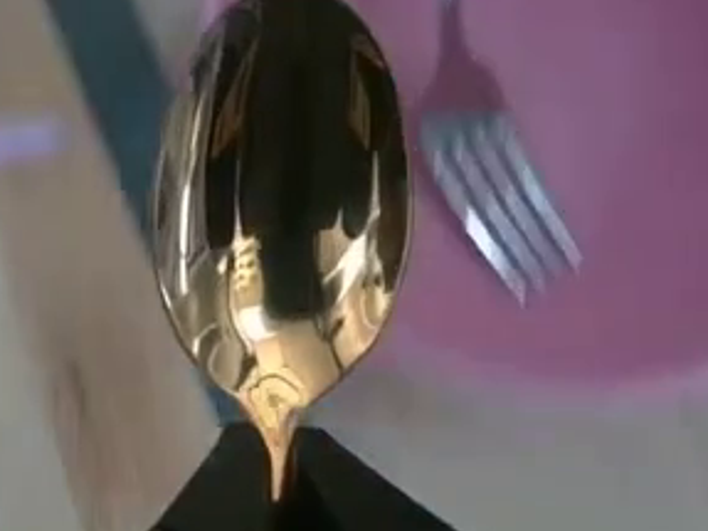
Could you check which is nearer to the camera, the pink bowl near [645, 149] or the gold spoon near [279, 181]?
gold spoon
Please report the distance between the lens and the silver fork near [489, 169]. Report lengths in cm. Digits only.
23.9
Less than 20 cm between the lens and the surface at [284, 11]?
yes
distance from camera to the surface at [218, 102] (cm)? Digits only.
10.6
